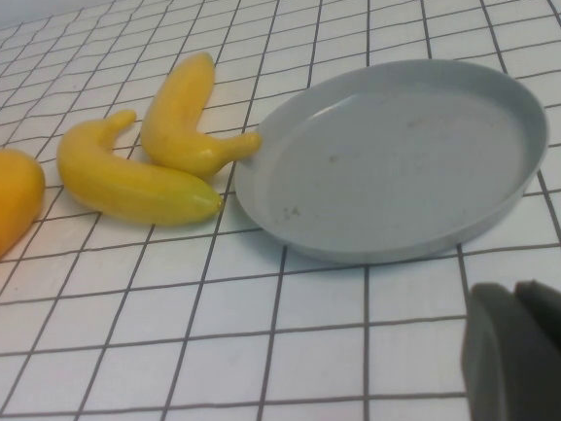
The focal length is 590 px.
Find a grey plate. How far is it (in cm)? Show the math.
Position in the image: (397, 159)
Edges: (235, 190), (547, 134)
Span in the image = √((547 − 235)² + (190 − 134)²) = 317 px
True span ≈ 18.6 cm
Depth = focal length × true span / span in the image = 590 × 18.6 / 317 = 34.6 cm
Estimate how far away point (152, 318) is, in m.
0.34
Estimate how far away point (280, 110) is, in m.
0.43
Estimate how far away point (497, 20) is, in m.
0.47
